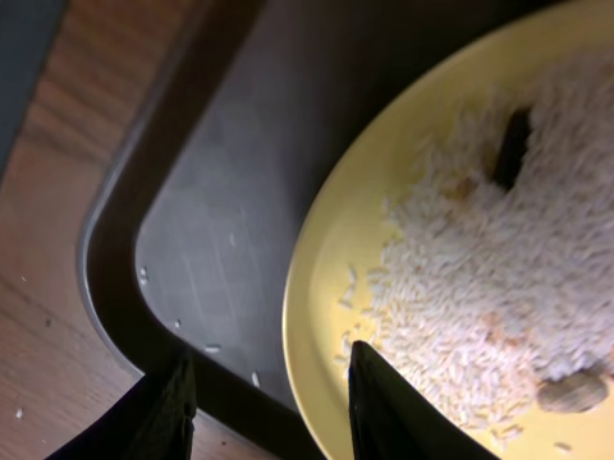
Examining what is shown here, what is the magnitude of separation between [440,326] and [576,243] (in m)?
0.049

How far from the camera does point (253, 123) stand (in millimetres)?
134

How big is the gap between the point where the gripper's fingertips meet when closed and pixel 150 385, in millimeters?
30

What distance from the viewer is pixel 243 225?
145 mm

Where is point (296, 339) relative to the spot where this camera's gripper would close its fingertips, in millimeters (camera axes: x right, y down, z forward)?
(6, 4, 53)

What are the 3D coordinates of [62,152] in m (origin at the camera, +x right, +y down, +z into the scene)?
(-0.088, -0.028, 0.140)

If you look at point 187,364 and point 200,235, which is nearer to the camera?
point 187,364

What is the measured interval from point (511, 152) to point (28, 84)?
0.511ft

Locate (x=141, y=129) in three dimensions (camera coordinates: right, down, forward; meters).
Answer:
(-0.056, -0.034, 0.136)

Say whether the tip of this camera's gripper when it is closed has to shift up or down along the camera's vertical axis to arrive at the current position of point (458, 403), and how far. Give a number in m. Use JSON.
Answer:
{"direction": "down", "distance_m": 0.029}

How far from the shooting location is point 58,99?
134mm

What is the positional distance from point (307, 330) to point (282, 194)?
0.161ft

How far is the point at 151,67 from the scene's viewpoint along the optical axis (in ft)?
0.426

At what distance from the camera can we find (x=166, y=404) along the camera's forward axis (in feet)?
0.227

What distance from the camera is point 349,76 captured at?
12.8 cm

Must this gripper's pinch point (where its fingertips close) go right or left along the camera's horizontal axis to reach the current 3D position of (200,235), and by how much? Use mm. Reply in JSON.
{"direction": "left", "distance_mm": 28}

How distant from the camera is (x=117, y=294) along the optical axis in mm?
151

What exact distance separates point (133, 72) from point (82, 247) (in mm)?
65

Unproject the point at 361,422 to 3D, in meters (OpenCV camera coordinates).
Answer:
(0.011, 0.038, 0.084)

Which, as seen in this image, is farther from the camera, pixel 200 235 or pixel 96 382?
pixel 96 382

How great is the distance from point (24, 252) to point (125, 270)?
0.044 m

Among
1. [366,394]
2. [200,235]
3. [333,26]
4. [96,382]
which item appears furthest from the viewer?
[96,382]

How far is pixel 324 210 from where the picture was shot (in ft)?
0.448

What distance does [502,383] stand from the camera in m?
0.154

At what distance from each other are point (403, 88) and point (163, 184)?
0.085 m

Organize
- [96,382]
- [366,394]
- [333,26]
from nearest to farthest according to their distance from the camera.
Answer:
1. [366,394]
2. [333,26]
3. [96,382]

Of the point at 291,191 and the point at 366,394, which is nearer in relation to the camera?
the point at 366,394
